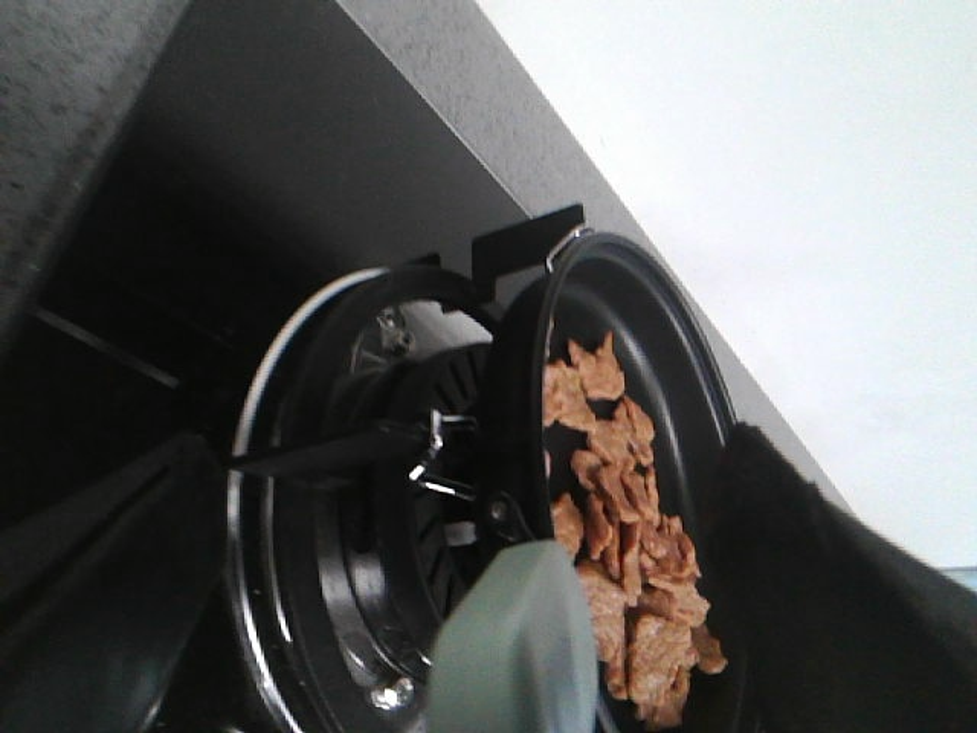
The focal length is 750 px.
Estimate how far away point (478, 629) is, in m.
0.090
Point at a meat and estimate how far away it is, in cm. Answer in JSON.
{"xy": [568, 523], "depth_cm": 20.9}
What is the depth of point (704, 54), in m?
0.401
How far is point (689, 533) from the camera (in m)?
0.286
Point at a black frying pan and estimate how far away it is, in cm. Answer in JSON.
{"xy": [605, 286], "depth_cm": 26.0}
